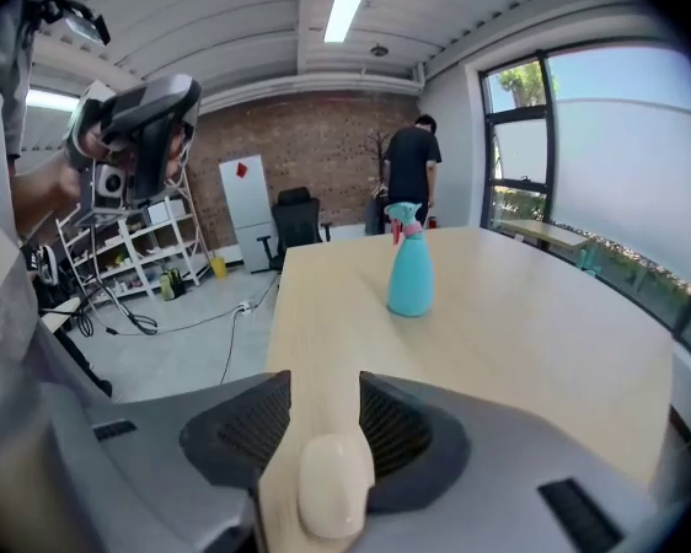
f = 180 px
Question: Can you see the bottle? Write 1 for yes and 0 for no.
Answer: 1

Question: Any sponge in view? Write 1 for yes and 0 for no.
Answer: 0

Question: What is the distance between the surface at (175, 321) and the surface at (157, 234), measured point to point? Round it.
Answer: 1.9 m

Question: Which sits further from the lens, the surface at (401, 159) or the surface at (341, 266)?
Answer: the surface at (401, 159)

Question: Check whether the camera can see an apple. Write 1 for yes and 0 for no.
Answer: 0

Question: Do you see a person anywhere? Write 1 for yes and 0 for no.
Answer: 1

